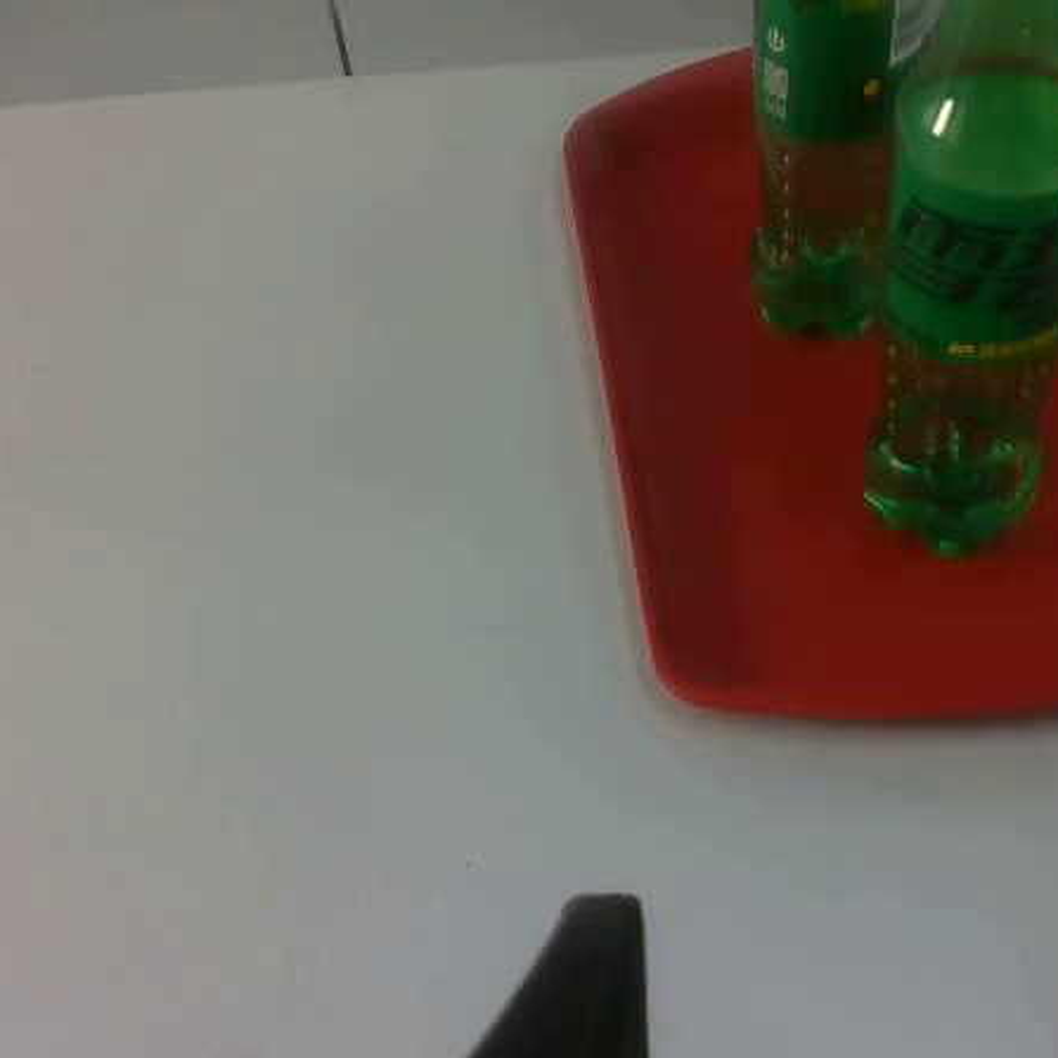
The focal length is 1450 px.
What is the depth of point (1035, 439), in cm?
49.7
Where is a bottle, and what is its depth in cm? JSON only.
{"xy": [1009, 107], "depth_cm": 38.8}
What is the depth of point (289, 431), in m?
0.564
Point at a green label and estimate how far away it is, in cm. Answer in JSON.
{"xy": [820, 48], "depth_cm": 48.6}
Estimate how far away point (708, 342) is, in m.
0.590
